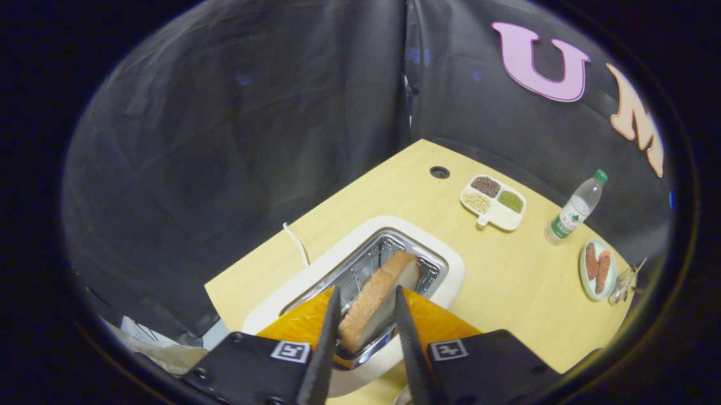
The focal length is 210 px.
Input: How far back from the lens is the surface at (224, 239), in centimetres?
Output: About 56.6 cm from the camera.
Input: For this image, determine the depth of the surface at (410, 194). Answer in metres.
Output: About 0.453 m.
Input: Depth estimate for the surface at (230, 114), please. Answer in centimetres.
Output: Roughly 39.1 cm from the viewpoint.
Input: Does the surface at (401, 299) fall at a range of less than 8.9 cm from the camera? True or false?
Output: False
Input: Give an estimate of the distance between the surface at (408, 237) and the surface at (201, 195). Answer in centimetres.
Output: Best guess: 55.3 cm.
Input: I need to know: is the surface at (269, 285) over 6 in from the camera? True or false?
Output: True
